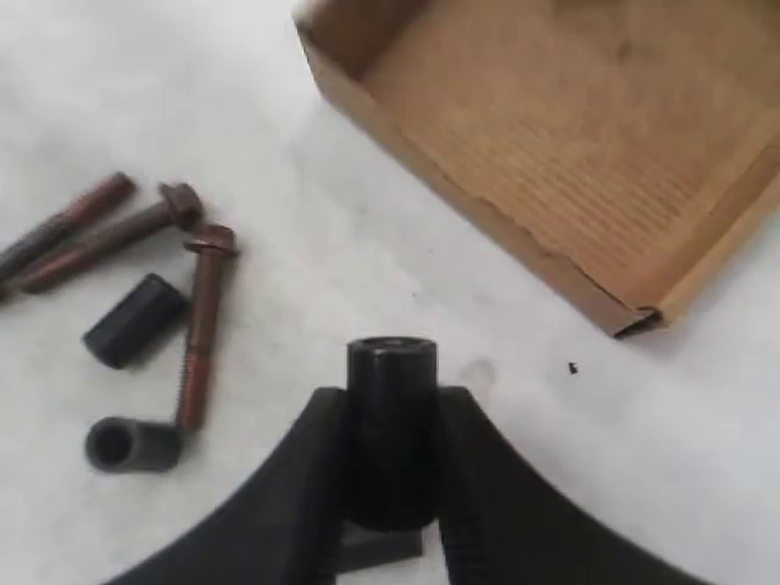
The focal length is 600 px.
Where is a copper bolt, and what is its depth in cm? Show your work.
Position in the image: (212, 243)
Edges: (201, 426), (212, 224)
Apparent size = sqrt((212 - 201)^2 + (426 - 224)^2) = 202 px
Physical size ≈ 7.4 cm
Distance from the camera = focal length * physical size / apparent size = 600 * 7.4 / 202 = 22.0 cm
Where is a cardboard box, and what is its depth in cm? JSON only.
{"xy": [602, 133], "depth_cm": 23.4}
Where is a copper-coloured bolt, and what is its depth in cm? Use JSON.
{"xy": [117, 188], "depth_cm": 23.7}
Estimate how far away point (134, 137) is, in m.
0.248
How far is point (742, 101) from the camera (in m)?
0.233
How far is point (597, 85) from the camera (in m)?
0.239
